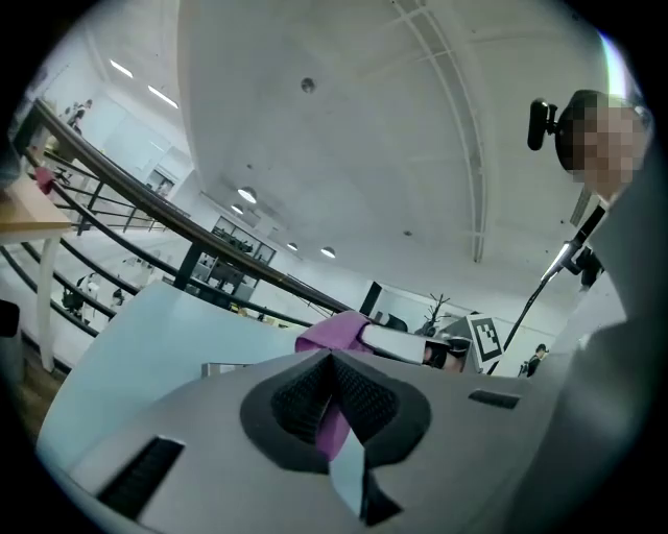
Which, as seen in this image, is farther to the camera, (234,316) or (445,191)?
(445,191)

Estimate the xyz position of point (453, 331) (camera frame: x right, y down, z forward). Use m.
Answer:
(0.160, 0.087, 0.175)

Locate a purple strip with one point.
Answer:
(335, 423)

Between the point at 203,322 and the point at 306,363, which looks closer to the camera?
the point at 306,363

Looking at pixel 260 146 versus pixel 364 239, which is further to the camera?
pixel 364 239

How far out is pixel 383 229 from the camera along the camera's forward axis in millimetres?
4204

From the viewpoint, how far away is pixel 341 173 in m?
3.10

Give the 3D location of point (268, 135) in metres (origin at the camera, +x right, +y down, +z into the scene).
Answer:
(-1.416, -2.834, 2.644)

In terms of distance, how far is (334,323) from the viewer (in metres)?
0.18

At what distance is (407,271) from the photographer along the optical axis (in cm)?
440.1

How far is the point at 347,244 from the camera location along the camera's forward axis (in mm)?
5195

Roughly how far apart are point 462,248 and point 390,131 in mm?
3234

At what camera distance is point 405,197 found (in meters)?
2.96

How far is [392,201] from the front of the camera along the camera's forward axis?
3.21 m

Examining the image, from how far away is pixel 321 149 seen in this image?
2.71 m

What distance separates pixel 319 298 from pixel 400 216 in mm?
3263

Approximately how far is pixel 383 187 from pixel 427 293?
3.00 meters

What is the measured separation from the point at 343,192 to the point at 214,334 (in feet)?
12.41
